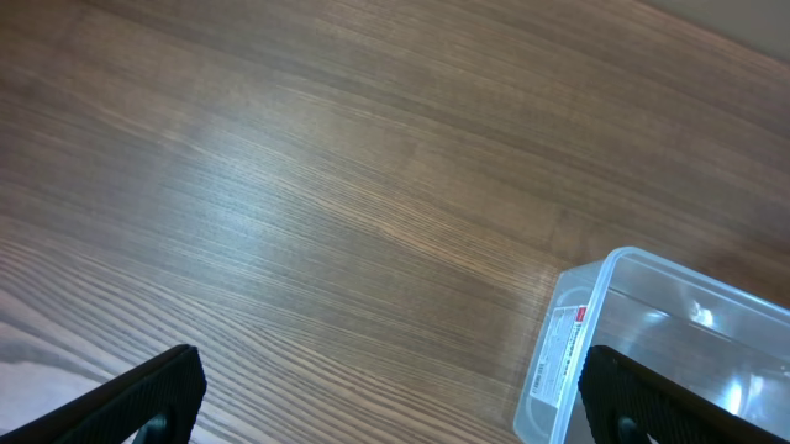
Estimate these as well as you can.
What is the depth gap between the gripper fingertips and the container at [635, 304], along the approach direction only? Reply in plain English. For the fingertips to be even with the container at [635, 304], the arm must advance 25.2 centimetres.
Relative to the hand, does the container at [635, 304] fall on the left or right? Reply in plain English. To reach the container at [635, 304], the hand has to go right.
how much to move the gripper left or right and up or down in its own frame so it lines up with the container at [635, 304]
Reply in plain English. The sideways and vertical offset from the gripper's axis to the container at [635, 304] is 24.0 centimetres right and 17.5 centimetres down.
